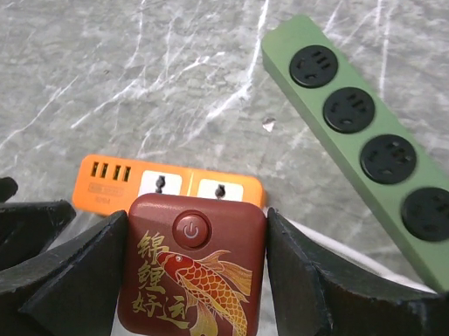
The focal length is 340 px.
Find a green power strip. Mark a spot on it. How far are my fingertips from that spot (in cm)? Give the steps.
Where the fingertips would meet: pixel (195, 221), depth ≈ 14.9 cm
Green power strip: pixel (413, 198), depth ≈ 22.7 cm
Forward = object depth - fingertip depth = 22.7 - 14.9 = 7.8 cm
Right of the fingertips ≈ 14.2 cm
Down from the fingertips ≈ -0.5 cm
Total distance = √(forward² + right² + down²) = √(7.8² + 14.2² + (-0.5)²) = 16.2 cm
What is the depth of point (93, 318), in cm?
10.5
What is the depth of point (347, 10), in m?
0.300
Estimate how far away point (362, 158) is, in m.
0.240
